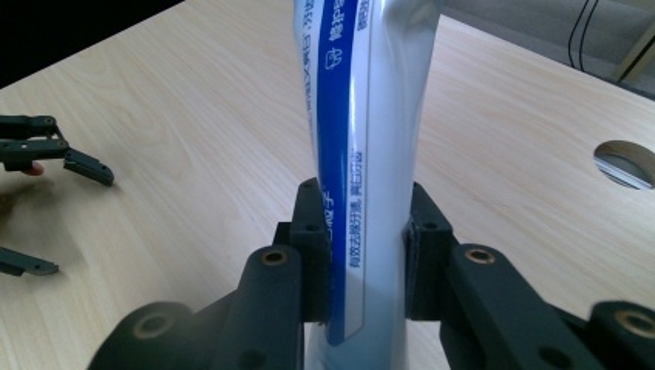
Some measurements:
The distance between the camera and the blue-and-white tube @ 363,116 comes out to 7.8 centimetres.
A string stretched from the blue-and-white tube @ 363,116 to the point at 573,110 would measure 31.8 centimetres.
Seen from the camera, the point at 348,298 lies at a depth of 8.0 centimetres.
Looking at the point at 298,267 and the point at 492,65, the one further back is the point at 492,65.
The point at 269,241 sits 25.9 centimetres from the camera.
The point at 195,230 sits 27.1 centimetres from the camera.
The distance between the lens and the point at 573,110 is 30.4 centimetres.
